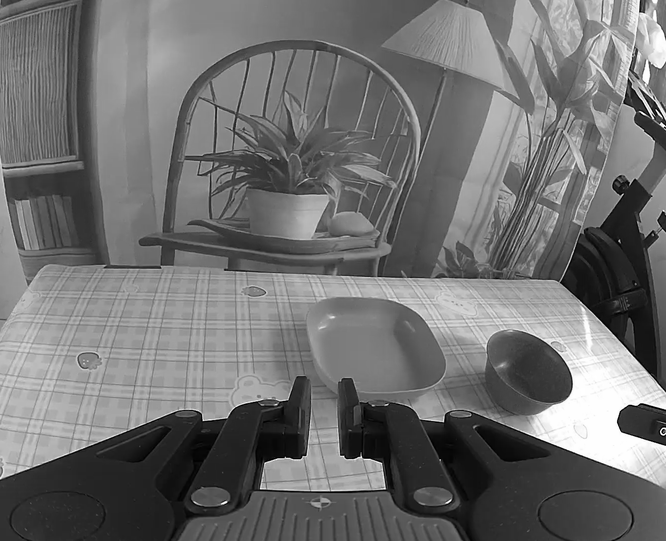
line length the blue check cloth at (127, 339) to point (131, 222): 29.2 cm
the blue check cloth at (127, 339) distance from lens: 36.8 cm
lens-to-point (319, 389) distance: 36.6 cm
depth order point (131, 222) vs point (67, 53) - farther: point (131, 222)
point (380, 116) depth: 58.4 cm
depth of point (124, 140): 50.3 cm
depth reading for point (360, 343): 43.2 cm
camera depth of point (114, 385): 31.1 cm
